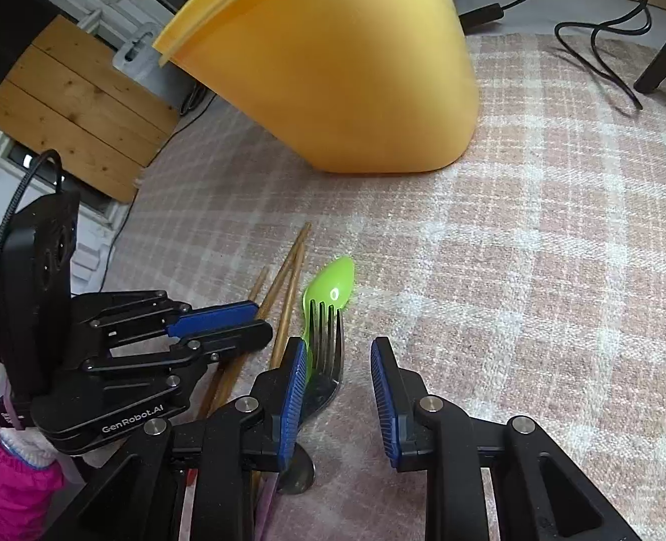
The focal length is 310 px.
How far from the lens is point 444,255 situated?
14.0 cm

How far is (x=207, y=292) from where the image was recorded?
23.7 centimetres

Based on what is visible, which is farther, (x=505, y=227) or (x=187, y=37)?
(x=505, y=227)

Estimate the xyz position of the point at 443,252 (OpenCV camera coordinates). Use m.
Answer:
(0.053, -0.009, 0.141)

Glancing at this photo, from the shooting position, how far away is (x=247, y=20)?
7.9 centimetres

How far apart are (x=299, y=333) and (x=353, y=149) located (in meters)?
0.11

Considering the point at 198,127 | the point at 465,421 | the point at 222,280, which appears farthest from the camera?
the point at 198,127

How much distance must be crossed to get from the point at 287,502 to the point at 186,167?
410mm

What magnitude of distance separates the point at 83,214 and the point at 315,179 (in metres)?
0.57

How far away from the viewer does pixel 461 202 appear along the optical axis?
14.4 cm

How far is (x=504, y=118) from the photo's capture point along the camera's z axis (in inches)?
5.64

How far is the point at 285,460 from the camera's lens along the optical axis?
0.07 m

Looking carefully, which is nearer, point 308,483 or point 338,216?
point 308,483

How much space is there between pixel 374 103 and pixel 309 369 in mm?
132

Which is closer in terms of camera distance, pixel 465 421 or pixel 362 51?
pixel 465 421

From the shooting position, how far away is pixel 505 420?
9.8 centimetres

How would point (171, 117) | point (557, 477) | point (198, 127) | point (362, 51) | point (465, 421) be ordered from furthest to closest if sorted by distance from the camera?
point (171, 117) → point (198, 127) → point (362, 51) → point (465, 421) → point (557, 477)

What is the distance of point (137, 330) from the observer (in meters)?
0.16

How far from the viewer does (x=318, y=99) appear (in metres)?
0.12

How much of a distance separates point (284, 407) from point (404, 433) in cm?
3.4

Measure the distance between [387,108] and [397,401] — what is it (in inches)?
4.51

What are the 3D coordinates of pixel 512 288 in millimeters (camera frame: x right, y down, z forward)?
(77, 8, 116)

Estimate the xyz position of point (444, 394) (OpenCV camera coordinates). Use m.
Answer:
(0.047, 0.052, 0.117)
